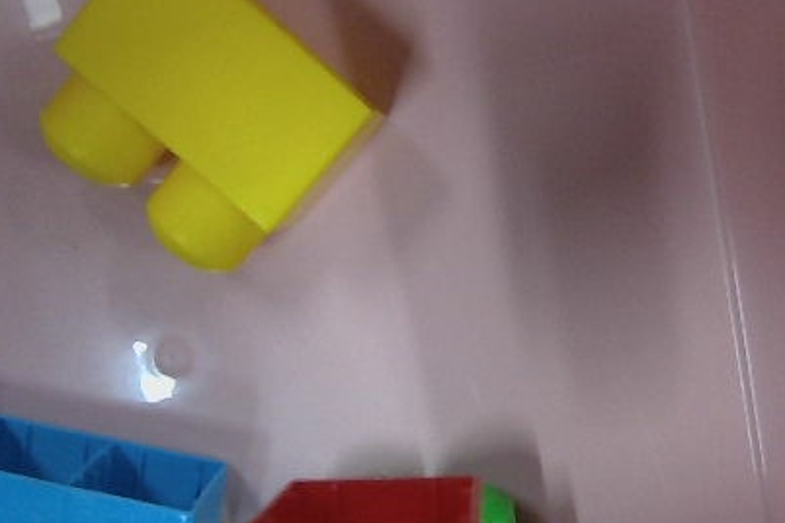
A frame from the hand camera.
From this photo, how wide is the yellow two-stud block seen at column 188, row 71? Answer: 6.4 centimetres
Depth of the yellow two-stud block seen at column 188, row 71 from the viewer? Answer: 20.5 centimetres
